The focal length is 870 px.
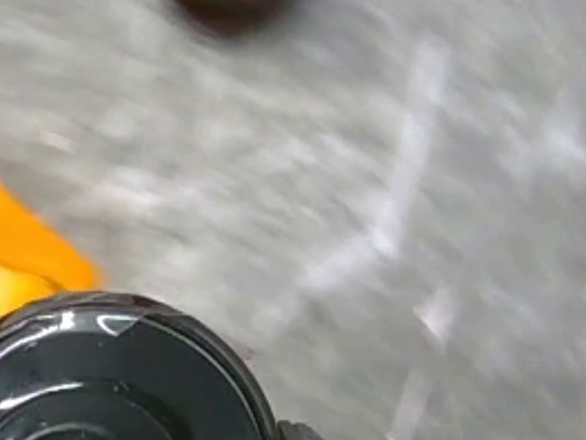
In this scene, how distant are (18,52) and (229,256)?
0.435 ft

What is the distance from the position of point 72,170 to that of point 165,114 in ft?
0.16

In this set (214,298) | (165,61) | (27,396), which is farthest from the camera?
(165,61)

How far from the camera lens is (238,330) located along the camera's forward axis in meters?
0.36

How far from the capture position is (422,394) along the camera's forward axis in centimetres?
36.0

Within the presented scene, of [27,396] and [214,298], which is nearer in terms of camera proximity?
[27,396]

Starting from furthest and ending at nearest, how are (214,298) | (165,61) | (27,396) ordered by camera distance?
(165,61)
(214,298)
(27,396)

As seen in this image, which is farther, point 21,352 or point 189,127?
point 189,127

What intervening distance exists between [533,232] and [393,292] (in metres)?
0.07

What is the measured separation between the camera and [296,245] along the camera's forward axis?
373 millimetres

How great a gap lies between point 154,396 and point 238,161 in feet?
0.87

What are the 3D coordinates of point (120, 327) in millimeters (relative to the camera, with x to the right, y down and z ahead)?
(-25, 16, 125)

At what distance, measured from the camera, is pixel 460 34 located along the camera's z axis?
414mm

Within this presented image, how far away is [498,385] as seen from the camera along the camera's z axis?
365 millimetres

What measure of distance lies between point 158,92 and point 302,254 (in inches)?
3.77

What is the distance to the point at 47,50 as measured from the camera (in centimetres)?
38.7

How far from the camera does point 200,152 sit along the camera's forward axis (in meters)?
0.38

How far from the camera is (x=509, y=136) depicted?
15.79 inches

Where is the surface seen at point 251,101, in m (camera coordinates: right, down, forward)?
(-0.019, -0.051, 0.391)

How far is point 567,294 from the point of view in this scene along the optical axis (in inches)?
15.02

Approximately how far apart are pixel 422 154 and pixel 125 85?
0.433ft

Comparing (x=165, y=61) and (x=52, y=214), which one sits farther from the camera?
(x=165, y=61)

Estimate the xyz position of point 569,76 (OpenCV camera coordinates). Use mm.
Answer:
(118, -60, 413)
